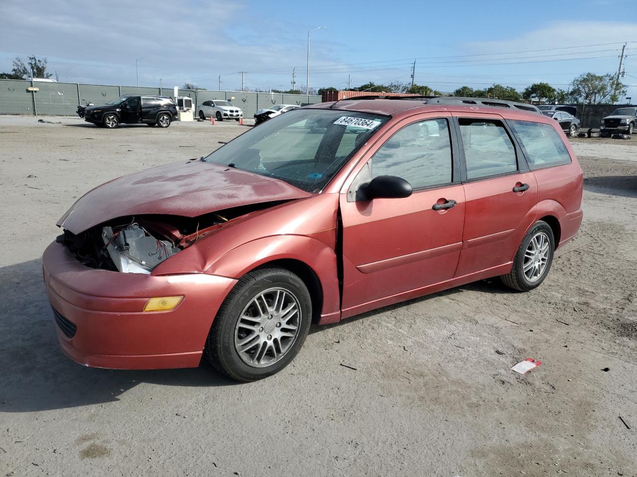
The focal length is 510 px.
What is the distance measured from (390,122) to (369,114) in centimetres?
28

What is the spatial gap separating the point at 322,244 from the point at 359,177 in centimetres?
56

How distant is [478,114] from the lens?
4.38 meters

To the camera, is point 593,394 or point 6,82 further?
point 6,82

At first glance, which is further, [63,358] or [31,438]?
[63,358]

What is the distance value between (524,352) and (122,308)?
9.25 ft

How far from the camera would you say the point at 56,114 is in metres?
39.6

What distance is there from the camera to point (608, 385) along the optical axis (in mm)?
3385

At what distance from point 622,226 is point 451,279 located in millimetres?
5004

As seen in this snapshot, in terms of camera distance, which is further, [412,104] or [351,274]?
[412,104]

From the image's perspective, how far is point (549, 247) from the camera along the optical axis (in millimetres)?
5039

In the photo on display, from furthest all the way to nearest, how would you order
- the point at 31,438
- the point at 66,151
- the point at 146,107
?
the point at 146,107
the point at 66,151
the point at 31,438

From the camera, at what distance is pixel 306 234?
10.5 feet

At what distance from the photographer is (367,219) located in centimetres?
348

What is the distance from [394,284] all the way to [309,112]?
5.64ft

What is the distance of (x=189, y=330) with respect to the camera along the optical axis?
284 cm

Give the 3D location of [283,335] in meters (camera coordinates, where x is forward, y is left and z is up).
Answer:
(3.27, 0.22, -0.62)

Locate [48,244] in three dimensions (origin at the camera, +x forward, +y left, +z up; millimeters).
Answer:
(5637, 2963, -63)

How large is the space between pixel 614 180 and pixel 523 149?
9.62 meters

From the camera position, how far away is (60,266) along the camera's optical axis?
3072 mm

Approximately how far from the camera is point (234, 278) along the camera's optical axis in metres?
2.89

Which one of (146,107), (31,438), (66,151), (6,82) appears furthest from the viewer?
(6,82)

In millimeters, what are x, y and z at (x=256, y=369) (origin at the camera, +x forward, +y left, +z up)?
(3172, 385, -808)
